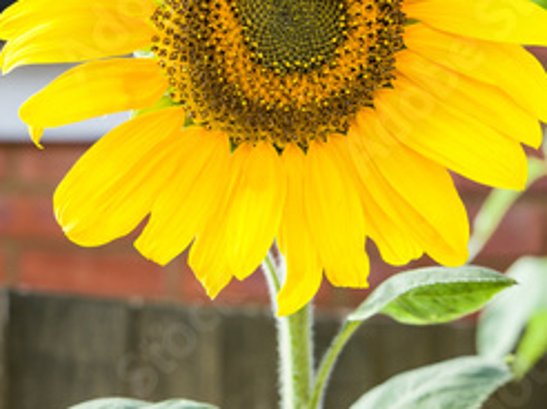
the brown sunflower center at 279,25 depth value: 82.5 centimeters
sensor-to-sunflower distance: 82.4 centimeters
